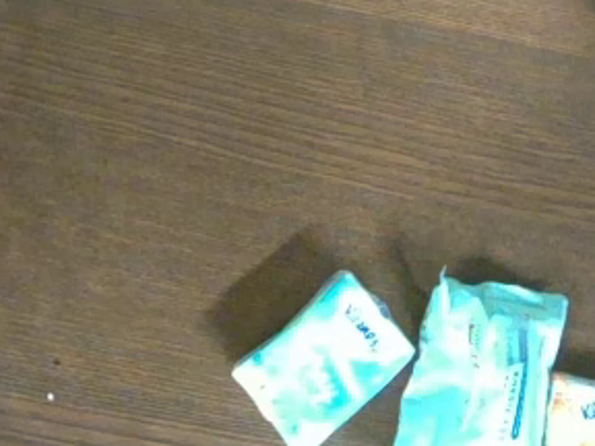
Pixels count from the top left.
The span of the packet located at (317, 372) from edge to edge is 5.2 centimetres.
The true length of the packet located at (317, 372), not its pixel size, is 7.7 centimetres.
